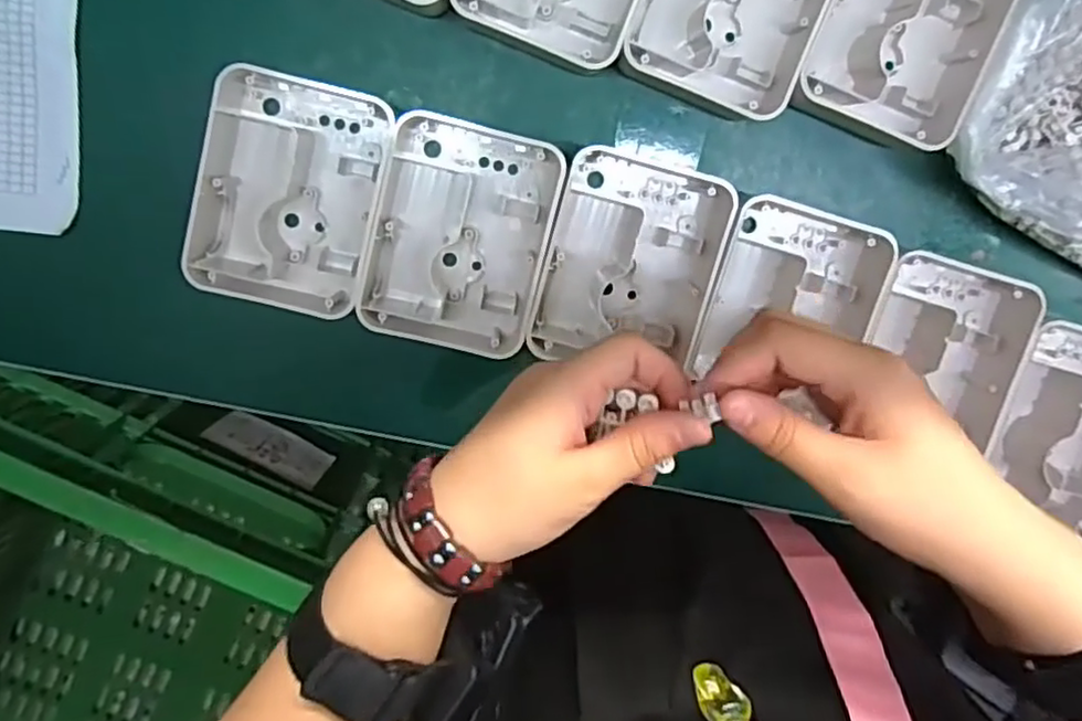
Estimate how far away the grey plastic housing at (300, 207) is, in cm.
41.3
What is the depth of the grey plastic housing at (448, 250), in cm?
42.3
